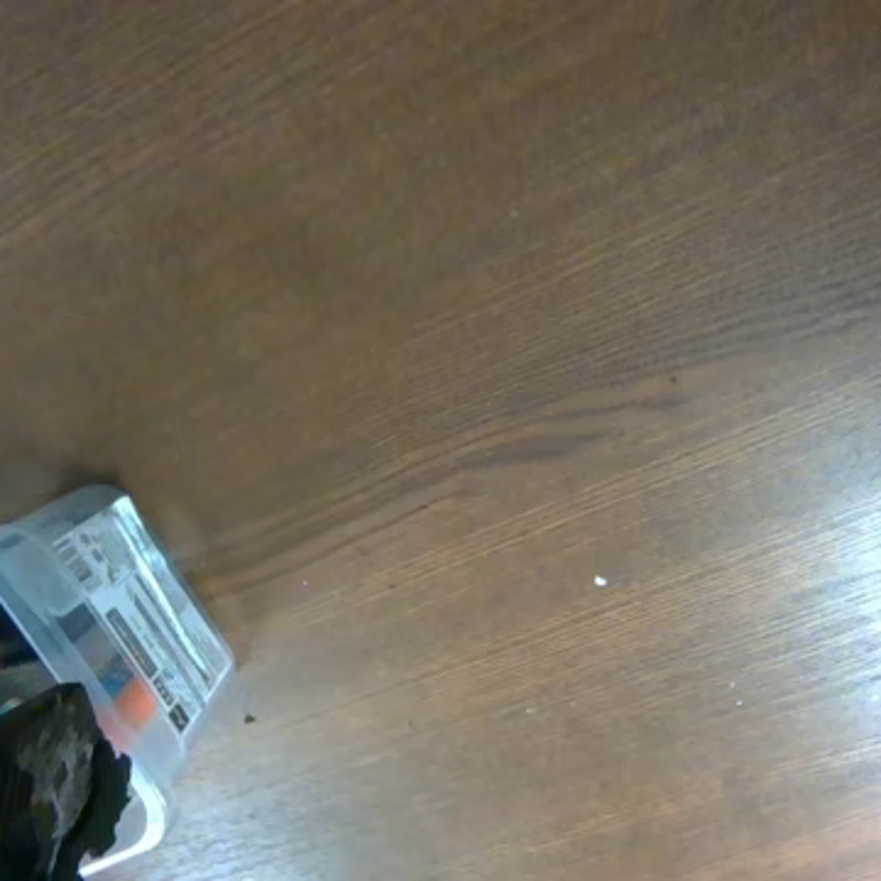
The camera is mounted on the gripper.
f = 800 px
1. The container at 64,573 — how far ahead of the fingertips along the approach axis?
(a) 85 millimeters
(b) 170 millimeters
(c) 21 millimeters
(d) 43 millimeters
(b)
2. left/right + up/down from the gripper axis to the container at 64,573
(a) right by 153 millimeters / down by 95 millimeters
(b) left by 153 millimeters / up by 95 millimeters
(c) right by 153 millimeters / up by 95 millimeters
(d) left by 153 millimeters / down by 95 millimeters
(d)
